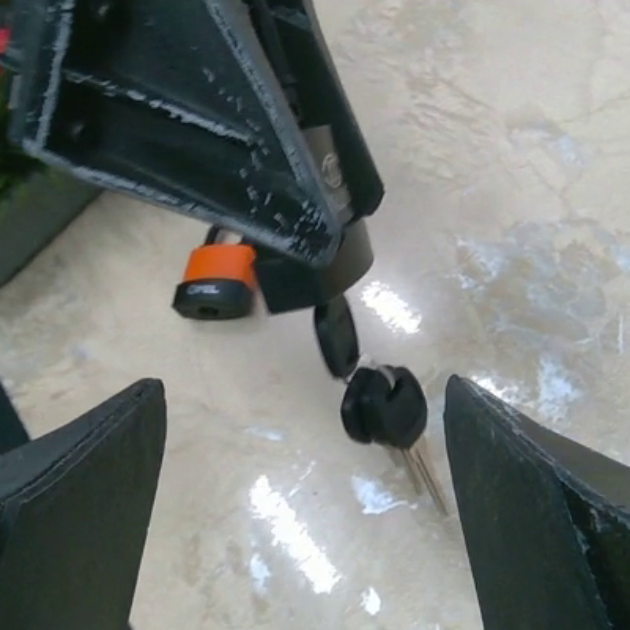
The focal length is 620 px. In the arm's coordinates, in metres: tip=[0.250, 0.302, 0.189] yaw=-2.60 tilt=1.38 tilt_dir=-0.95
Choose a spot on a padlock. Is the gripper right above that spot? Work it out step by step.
Padlock: pixel (216, 290)
Spot straight below the gripper: (439, 513)
Error right in the image ~ -0.108 m
Error up in the image ~ 0.125 m
Image right, in the arm's axes = (cos(yaw), sin(yaw)) = (cos(-2.60), sin(-2.60)) = (-0.857, -0.516)
Image up, in the arm's axes = (-sin(yaw), cos(yaw)) = (0.516, -0.857)
Move = error right * image right + error up * image up = -0.108 * (-0.857, -0.516) + 0.125 * (0.516, -0.857) = (0.157, -0.051) m
Target = tip + move = (0.250, 0.302) + (0.157, -0.051) = (0.407, 0.251) m
Length of the move = sqrt(0.157**2 + (-0.051)**2) = 0.165 m
Lined up (within 0.02 m)? 0.165 >= 0.02, so no
